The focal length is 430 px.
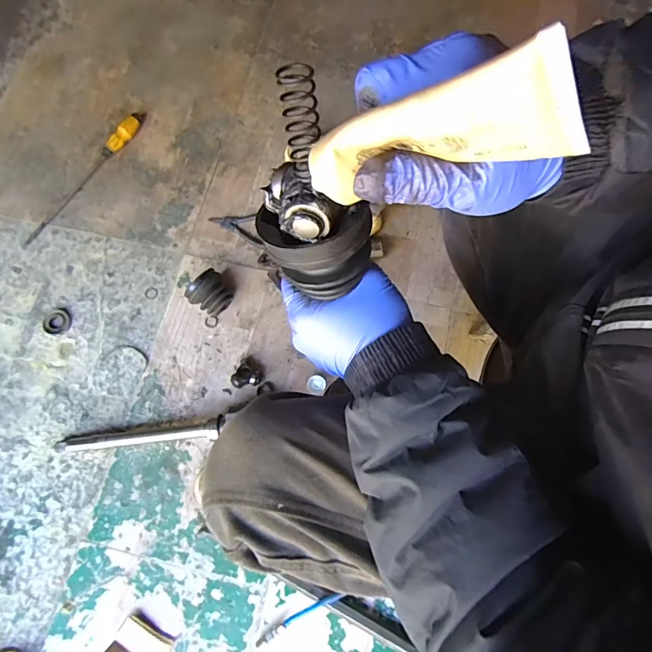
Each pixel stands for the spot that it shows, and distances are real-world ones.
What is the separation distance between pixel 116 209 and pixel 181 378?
0.462 m

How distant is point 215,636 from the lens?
763mm

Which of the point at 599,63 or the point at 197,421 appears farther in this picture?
the point at 197,421

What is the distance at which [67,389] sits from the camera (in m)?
0.911

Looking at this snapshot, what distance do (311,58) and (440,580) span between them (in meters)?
1.274

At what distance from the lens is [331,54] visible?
1184 millimetres

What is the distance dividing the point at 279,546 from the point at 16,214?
111.8 centimetres

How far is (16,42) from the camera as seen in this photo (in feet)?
4.194

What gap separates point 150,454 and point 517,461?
30.18 inches

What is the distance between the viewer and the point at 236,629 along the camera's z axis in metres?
0.755

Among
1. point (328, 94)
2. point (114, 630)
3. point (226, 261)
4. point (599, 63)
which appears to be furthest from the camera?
point (328, 94)

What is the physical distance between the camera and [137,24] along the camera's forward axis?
1294mm

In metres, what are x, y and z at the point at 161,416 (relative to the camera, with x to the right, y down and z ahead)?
(-0.335, 0.185, 0.882)

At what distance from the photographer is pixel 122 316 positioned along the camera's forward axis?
958 millimetres

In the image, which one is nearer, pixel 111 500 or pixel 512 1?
pixel 111 500

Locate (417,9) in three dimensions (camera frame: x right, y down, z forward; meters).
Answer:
(0.268, -0.930, 1.270)

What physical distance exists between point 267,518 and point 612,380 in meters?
0.242

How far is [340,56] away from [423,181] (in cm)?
115.7

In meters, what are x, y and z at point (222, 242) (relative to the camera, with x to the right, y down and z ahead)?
(-0.239, -0.194, 0.999)

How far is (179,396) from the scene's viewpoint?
894mm

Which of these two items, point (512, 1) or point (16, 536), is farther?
point (512, 1)

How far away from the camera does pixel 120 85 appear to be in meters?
1.202

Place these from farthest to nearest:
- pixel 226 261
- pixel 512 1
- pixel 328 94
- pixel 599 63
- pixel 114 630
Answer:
pixel 512 1
pixel 328 94
pixel 226 261
pixel 114 630
pixel 599 63
